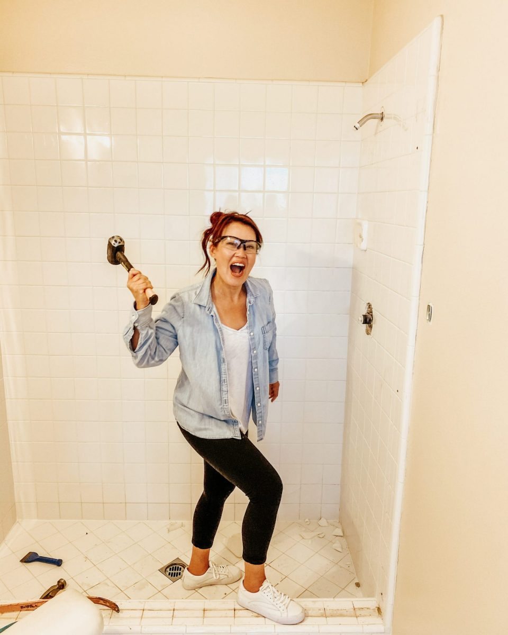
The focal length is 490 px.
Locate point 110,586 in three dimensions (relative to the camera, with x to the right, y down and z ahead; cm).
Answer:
(-58, 108, 196)

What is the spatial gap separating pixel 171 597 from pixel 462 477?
1.33m

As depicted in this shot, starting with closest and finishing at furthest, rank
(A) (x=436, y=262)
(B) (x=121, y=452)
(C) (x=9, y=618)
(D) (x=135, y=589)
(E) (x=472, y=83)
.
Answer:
1. (E) (x=472, y=83)
2. (A) (x=436, y=262)
3. (C) (x=9, y=618)
4. (D) (x=135, y=589)
5. (B) (x=121, y=452)

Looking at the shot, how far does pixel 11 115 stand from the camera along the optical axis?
2.03m

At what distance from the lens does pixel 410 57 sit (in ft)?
4.78

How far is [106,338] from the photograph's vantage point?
2232mm

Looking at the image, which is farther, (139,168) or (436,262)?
(139,168)

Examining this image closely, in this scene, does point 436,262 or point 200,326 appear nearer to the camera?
point 436,262

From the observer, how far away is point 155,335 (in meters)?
1.62

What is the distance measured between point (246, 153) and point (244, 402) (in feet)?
3.48

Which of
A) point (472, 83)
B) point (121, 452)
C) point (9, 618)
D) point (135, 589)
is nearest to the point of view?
point (472, 83)

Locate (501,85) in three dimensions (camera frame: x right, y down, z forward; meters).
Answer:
(0.49, -0.46, 0.97)

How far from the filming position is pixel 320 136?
209 centimetres

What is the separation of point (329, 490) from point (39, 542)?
138 centimetres

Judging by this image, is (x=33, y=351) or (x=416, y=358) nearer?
(x=416, y=358)

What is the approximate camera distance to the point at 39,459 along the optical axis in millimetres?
2346

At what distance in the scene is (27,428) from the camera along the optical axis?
2.31m

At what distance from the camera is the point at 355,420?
7.02 feet

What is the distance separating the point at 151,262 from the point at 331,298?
83cm

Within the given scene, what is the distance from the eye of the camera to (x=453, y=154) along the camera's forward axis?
1.19 meters

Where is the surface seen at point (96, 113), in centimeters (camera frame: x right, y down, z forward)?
(-66, -85, 204)

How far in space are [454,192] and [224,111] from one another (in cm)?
120

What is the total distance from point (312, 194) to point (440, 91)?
896 mm
